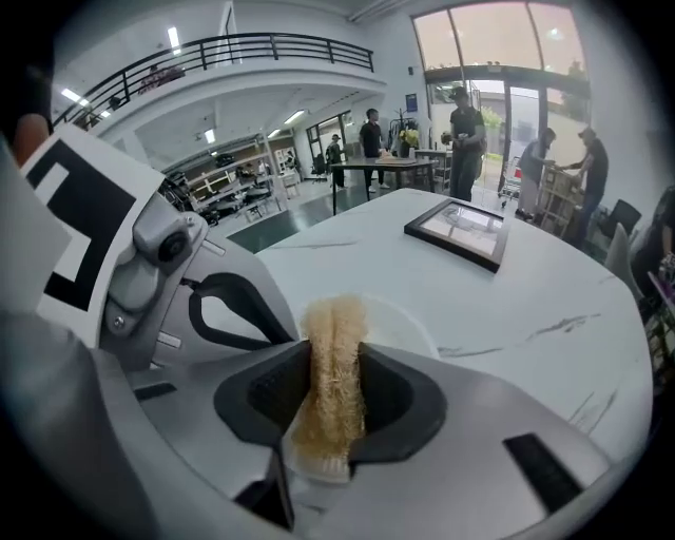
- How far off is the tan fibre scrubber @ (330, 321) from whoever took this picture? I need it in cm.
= 10.8
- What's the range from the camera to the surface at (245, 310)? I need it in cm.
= 12.3
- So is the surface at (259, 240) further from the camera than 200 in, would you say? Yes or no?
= No.
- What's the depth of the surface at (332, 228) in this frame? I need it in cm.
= 31.9
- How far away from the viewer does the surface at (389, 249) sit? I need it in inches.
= 9.2
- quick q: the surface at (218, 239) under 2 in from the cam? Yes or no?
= No.
